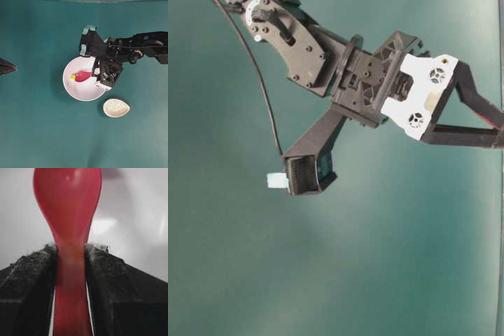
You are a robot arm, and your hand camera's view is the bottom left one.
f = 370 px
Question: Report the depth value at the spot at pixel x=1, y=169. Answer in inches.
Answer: Around 9.0 in

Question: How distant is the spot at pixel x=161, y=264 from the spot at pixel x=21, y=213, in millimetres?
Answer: Around 95 mm

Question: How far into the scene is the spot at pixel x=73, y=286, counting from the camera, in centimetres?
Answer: Around 15.8 cm

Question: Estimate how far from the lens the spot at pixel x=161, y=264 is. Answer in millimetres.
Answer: Around 201 mm

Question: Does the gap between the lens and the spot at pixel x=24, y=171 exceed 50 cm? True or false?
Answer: False

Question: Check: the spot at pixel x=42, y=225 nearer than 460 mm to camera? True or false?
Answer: True

